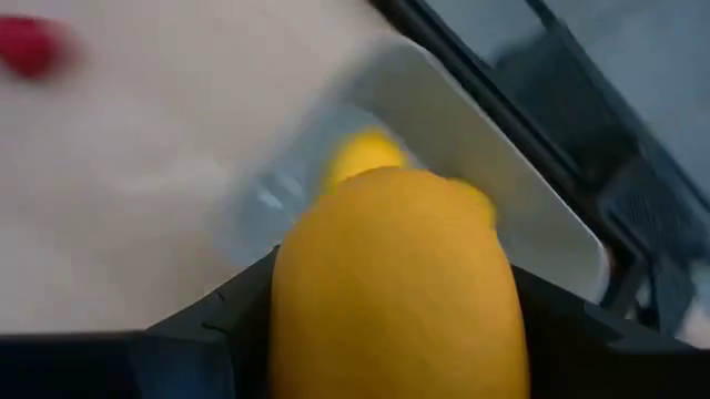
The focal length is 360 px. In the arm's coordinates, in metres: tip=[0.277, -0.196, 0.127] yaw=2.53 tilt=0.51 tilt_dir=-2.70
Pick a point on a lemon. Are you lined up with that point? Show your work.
Lemon: pixel (396, 282)
Going straight down, the gripper lands at: (392, 262)
Gap right in the image ≈ -0.016 m
Gap up in the image ≈ 0.001 m
Image right, in the arm's axes = (cos(yaw), sin(yaw)) = (cos(2.53), sin(2.53)) = (-0.819, 0.574)
Image up, in the arm's axes = (-sin(yaw), cos(yaw)) = (-0.574, -0.819)
Move = gap right × image right + gap up × image up = -0.016 × (-0.819, 0.574) + 0.001 × (-0.574, -0.819) = (0.013, -0.010) m
Target = tip + move = (0.277, -0.196) + (0.013, -0.010) = (0.290, -0.206) m
Distance to move = √(0.013² + (-0.010)²) = 0.016 m
Lined up (within 0.02 m)? 0.016 < 0.02, so yes
